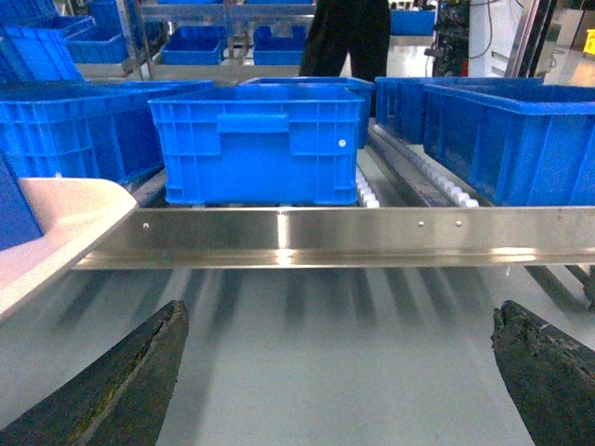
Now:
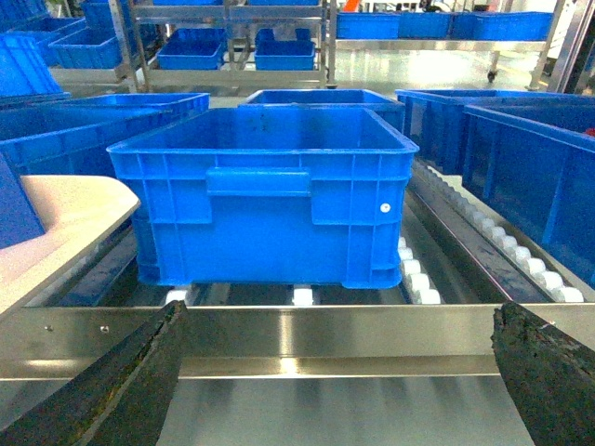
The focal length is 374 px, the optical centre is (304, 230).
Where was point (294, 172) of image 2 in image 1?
[277, 115]
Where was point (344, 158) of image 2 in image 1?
[311, 105]
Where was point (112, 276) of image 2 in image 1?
[148, 197]
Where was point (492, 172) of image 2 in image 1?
[442, 135]
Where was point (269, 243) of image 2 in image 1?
[261, 170]
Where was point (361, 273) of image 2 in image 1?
[327, 193]
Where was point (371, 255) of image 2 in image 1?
[333, 179]
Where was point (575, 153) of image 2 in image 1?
[487, 110]
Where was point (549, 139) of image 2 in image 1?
[474, 103]
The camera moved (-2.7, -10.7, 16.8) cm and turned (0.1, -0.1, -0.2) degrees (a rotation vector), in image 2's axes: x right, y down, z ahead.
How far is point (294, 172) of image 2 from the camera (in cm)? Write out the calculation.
Match in image 1: (277, 115)
Lens distortion: small
Without the rotation = (277, 115) rotated by (-0.1, 0.1, 0.2) degrees = (278, 116)
Shift in y = 116 − 172 = -56 px
Pixels from centre = 116 − 230 = -114 px
Depth = (focal length × move down − pixels from centre × move ahead) ÷ shift = (374 × (-10.7) − (-114) × 16.8) ÷ (-56) = (-4001.8 − (-1915.2)) ÷ (-56) = -2086.6 ÷ (-56) = 37.3 cm
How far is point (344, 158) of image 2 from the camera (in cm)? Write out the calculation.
Match in image 1: (311, 105)
Lens distortion: small
Without the rotation = (311, 105) rotated by (-0.1, 0.1, 0.2) degrees = (312, 106)
Shift in y = 106 − 158 = -52 px
Pixels from centre = 106 − 230 = -124 px
Depth = (focal length × move down − pixels from centre × move ahead) ÷ shift = (374 × (-10.7) − (-124) × 16.8) ÷ (-52) = (-4001.8 − (-2083.2)) ÷ (-52) = -1918.6 ÷ (-52) = 36.9 cm
